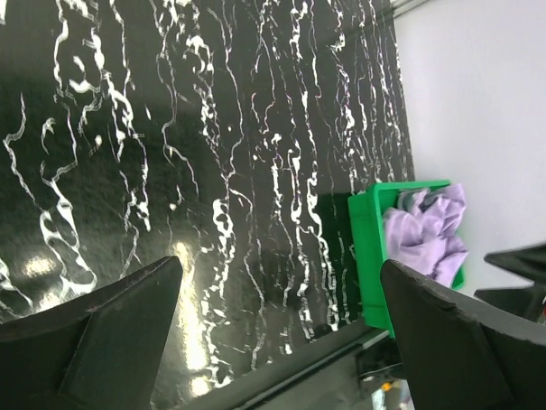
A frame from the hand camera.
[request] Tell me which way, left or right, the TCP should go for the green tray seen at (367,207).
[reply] right
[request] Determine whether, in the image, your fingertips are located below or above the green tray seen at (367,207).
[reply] Below
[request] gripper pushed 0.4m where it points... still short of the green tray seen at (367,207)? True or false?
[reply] False
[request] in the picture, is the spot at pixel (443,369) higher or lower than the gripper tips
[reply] Lower
